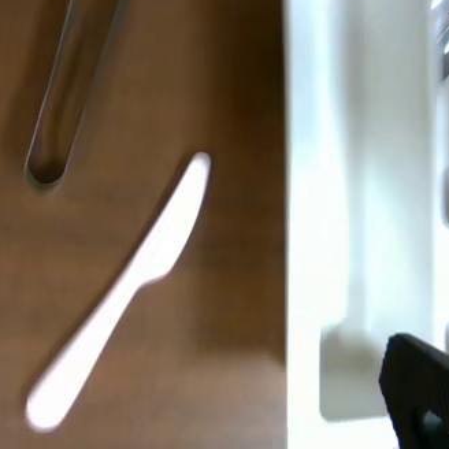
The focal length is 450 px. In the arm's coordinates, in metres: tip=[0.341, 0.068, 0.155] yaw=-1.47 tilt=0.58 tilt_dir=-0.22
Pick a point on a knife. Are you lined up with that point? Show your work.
Knife: at (126, 292)
Spot straight below the gripper: (115, 285)
Offset right in the image ≈ 0.007 m
Offset up in the image ≈ -0.004 m
Image right, in the arm's axes = (cos(yaw), sin(yaw)) = (cos(-1.47), sin(-1.47)) = (0.101, -0.995)
Image up, in the arm's axes = (-sin(yaw), cos(yaw)) = (0.995, 0.101)
Move = offset right × image right + offset up × image up = 0.007 × (0.101, -0.995) + (-0.004) × (0.995, 0.101) = (-0.003, -0.007) m
Target = tip + move = (0.341, 0.068) + (-0.003, -0.007) = (0.338, 0.061) m
Length of the move = √((-0.003)² + (-0.007)²) = 0.008 m
Lined up (within 0.02 m)? 0.008 < 0.02, so yes
